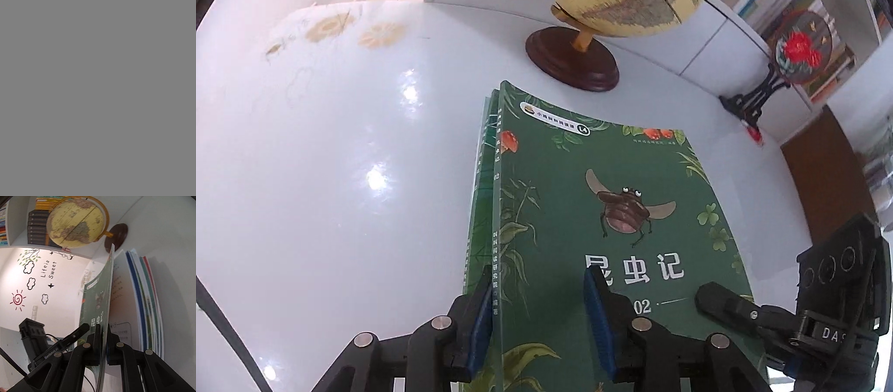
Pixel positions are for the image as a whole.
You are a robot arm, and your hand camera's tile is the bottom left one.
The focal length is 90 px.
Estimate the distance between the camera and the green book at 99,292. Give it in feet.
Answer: 0.6 feet.
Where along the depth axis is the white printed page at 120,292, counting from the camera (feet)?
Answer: 0.5 feet.
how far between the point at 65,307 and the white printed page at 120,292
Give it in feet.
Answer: 4.6 feet.
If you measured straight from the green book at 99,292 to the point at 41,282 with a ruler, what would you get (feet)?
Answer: 5.1 feet.
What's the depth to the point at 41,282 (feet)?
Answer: 4.6 feet.
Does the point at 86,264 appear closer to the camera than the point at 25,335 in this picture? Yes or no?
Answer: No.
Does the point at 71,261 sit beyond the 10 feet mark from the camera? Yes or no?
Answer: No.
